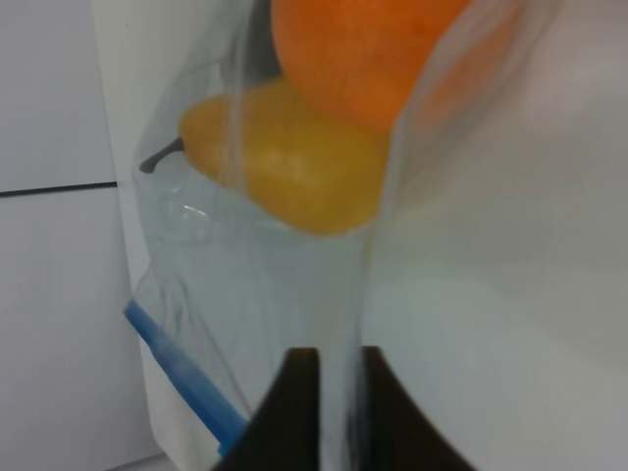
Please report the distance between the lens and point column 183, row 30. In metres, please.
Approximately 0.492 metres.
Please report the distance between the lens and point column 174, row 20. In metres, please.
Approximately 0.504 metres.
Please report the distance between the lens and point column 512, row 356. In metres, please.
Approximately 0.232 metres.
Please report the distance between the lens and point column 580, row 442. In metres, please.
Approximately 0.211 metres.
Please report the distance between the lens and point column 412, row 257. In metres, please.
Approximately 0.276 metres.
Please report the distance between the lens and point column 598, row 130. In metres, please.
Approximately 0.188 metres.
